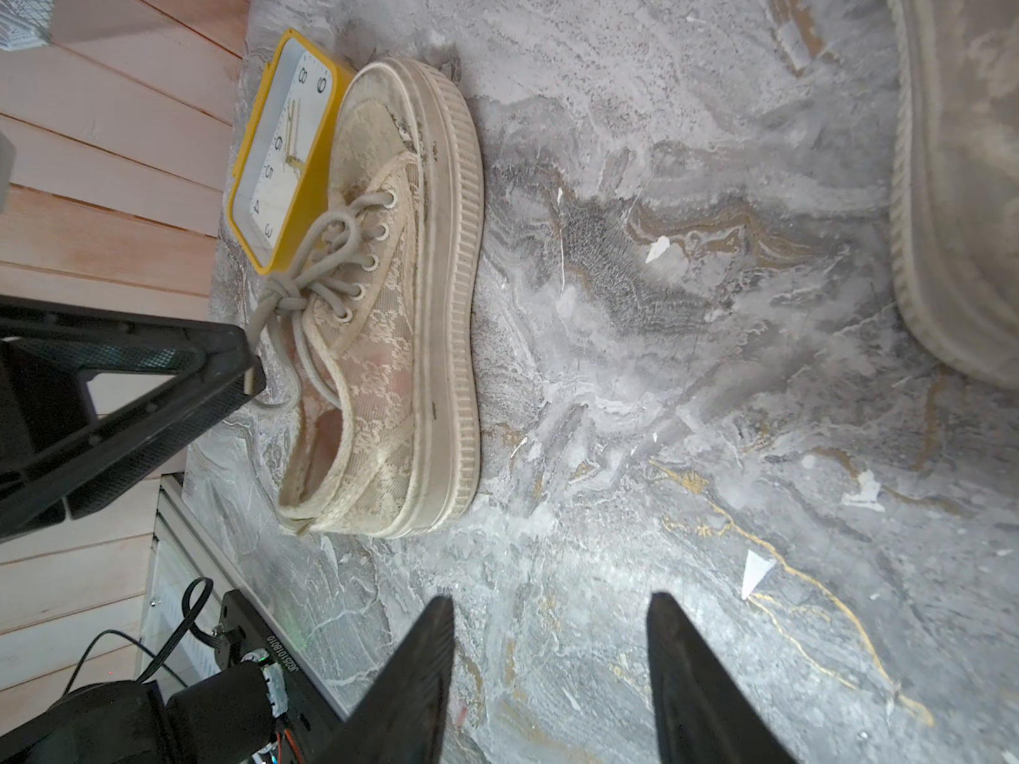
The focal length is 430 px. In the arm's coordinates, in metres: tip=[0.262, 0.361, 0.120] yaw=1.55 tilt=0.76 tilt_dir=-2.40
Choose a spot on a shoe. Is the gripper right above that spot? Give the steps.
Shoe: pixel (384, 459)
Spot straight below the gripper: (691, 518)
Gap right in the image ≈ -0.122 m
Gap up in the image ≈ 0.020 m
Image right, in the arm's axes = (cos(yaw), sin(yaw)) = (cos(1.55), sin(1.55)) = (0.021, 1.000)
Image up, in the arm's axes = (-sin(yaw), cos(yaw)) = (-1.000, 0.021)
Move = gap right × image right + gap up × image up = -0.122 × (0.021, 1.000) + 0.020 × (-1.000, 0.021) = (-0.023, -0.122) m
Goal = tip + move = (0.262, 0.361) + (-0.023, -0.122) = (0.239, 0.239) m
Length of the move = √((-0.023)² + (-0.122)²) = 0.124 m
Lined up (within 0.02 m)? 0.124 ≥ 0.02, so no
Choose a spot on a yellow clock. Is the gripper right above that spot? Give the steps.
Yellow clock: pixel (278, 189)
Spot straight below the gripper: (691, 518)
Gap right in the image ≈ -0.285 m
Gap up in the image ≈ 0.191 m
Image right, in the arm's axes = (cos(yaw), sin(yaw)) = (cos(1.55), sin(1.55)) = (0.021, 1.000)
Image up, in the arm's axes = (-sin(yaw), cos(yaw)) = (-1.000, 0.021)
Move = gap right × image right + gap up × image up = -0.285 × (0.021, 1.000) + 0.191 × (-1.000, 0.021) = (-0.197, -0.281) m
Goal = tip + move = (0.262, 0.361) + (-0.197, -0.281) = (0.065, 0.080) m
Length of the move = √((-0.197)² + (-0.281)²) = 0.343 m
Lined up (within 0.02 m)? 0.343 ≥ 0.02, so no
